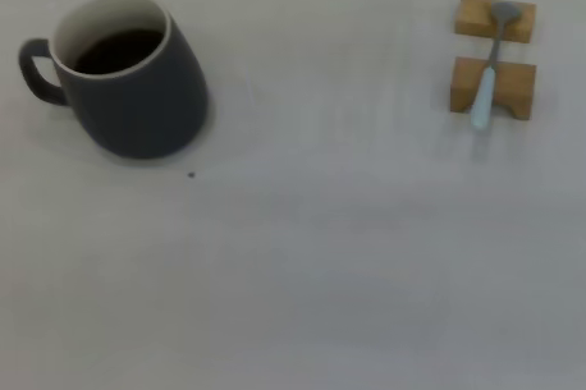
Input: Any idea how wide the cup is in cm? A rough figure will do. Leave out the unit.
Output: 9
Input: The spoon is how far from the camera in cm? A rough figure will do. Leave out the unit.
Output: 56
